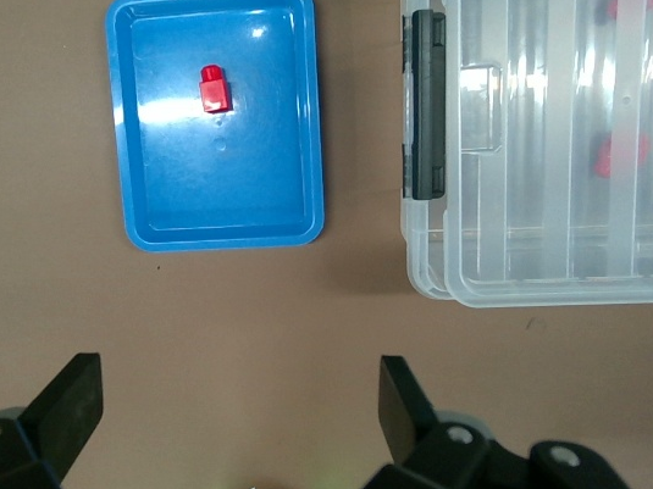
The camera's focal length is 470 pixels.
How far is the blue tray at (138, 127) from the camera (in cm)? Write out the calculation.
Actual size ≈ 26.2 cm
Edge pixels: (116, 124), (319, 111)
Size in pixels = √((319 − 116)² + (124 − 111)²) = 203 px
Distance = focal length × actual size ÷ size in pixels = 470 × 26.2 ÷ 203 = 60.7 cm
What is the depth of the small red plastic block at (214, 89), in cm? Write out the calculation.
Actual size ≈ 6.2 cm
Edge pixels: (209, 65), (219, 112)
Size in pixels = √((219 − 209)² + (112 − 65)²) = 48 px
Distance = focal length × actual size ÷ size in pixels = 470 × 6.2 ÷ 48 = 60.7 cm
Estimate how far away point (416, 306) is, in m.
0.652
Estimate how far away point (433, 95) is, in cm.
44.4
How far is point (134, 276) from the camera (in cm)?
66.6
